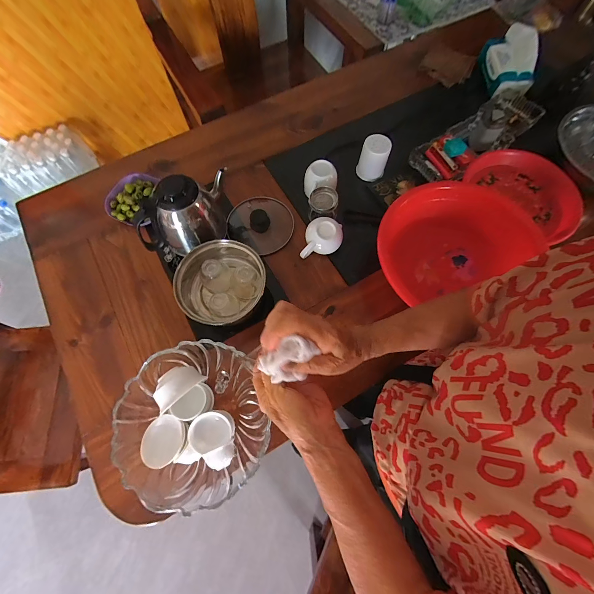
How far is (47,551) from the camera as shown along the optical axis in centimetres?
101.7

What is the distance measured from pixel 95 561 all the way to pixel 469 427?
1.453 m

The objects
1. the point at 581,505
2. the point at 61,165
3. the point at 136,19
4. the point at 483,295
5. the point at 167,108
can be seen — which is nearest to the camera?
the point at 581,505

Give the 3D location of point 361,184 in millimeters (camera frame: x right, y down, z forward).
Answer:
(157, -273, 670)

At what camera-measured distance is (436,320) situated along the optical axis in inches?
13.56

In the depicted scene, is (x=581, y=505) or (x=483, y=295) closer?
(x=581, y=505)

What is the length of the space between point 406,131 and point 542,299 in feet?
2.332

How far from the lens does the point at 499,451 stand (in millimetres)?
228

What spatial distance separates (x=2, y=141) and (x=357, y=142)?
62.95 inches

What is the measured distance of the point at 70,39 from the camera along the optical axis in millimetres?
1062

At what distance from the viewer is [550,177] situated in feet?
2.143

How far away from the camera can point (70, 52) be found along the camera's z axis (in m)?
1.092

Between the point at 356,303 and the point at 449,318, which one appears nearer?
the point at 449,318

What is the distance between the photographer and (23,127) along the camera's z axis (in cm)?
119.8

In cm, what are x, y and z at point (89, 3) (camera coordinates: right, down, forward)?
(-75.1, -106.1, 99.6)

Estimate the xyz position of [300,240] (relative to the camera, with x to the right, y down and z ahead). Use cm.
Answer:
(0.7, -12.5, 60.8)

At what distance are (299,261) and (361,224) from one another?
6.75 inches

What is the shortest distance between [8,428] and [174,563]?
2.445ft

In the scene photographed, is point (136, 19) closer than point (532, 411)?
No

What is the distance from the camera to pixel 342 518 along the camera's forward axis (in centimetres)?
26.2

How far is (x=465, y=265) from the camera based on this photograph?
0.584 metres

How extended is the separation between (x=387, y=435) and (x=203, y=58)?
170.0 centimetres

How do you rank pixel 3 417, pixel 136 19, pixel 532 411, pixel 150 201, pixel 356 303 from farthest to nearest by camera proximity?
pixel 136 19 > pixel 3 417 > pixel 356 303 > pixel 150 201 > pixel 532 411
